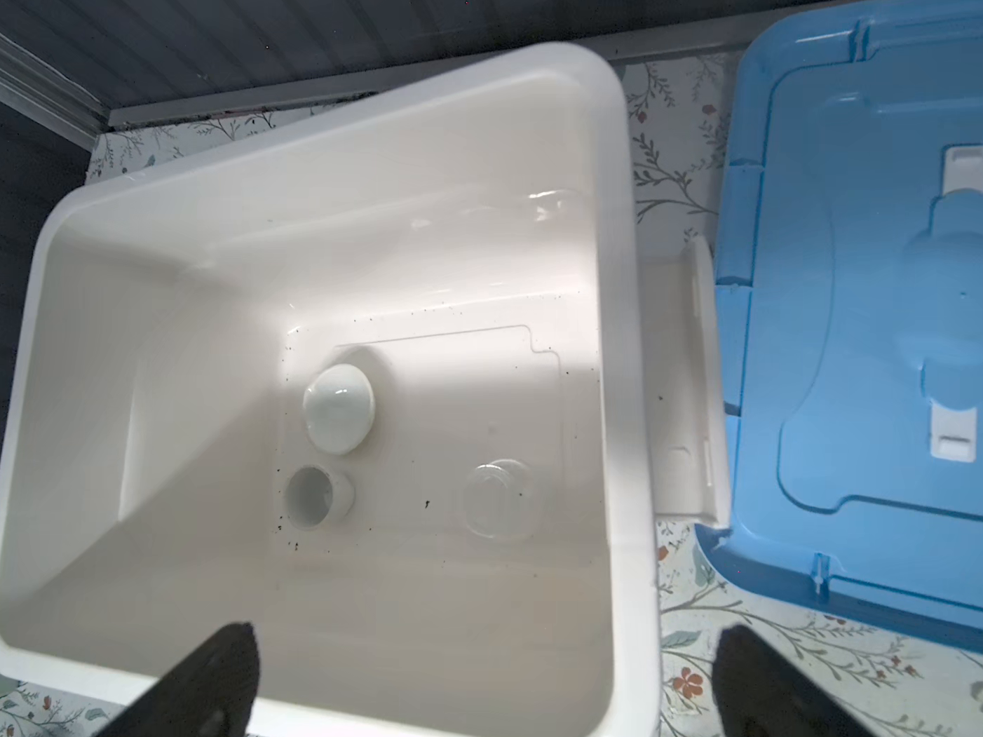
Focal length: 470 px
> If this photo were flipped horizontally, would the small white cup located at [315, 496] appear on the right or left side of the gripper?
Right
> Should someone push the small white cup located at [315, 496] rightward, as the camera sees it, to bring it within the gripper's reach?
Yes
